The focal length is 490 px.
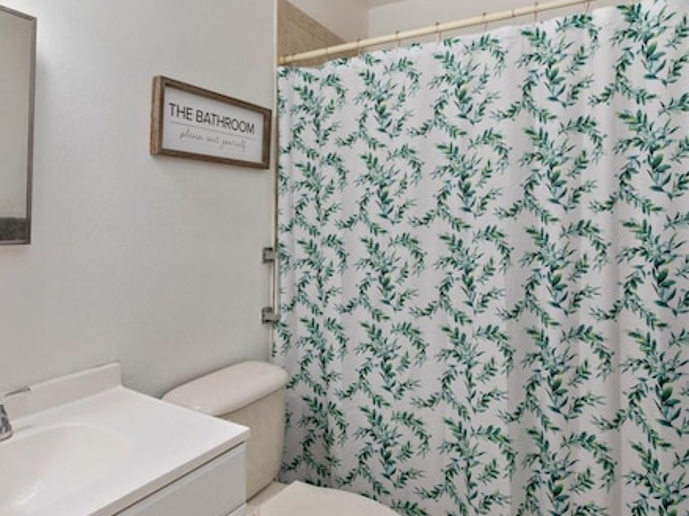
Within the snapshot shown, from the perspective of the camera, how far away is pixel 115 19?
1.29m

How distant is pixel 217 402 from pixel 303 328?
0.58 metres

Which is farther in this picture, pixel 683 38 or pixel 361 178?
pixel 361 178

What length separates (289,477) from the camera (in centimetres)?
202

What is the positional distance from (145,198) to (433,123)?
96 centimetres

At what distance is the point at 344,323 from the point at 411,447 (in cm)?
49

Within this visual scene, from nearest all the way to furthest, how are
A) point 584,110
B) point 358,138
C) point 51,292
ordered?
1. point 51,292
2. point 584,110
3. point 358,138

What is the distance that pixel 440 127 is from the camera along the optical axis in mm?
1635

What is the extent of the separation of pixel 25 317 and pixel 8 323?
4 centimetres

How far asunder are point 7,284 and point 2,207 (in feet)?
0.59

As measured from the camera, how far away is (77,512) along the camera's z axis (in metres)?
0.78

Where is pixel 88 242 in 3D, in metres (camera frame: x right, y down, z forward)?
(-0.69, -0.04, 1.26)

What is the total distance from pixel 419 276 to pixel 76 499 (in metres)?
1.18

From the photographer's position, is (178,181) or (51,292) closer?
(51,292)

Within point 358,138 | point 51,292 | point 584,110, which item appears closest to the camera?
point 51,292

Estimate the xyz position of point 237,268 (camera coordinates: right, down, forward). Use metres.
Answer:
(-0.40, 0.04, 1.78)

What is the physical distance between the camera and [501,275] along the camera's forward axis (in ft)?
5.10

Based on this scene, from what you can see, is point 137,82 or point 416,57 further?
point 416,57

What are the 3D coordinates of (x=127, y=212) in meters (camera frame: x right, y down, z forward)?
(-0.62, -0.13, 1.36)

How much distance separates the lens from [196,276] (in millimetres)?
1601

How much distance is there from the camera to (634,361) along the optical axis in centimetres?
144

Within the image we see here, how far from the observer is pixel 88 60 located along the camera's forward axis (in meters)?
1.23

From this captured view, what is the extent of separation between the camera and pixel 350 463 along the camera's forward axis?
6.12 ft
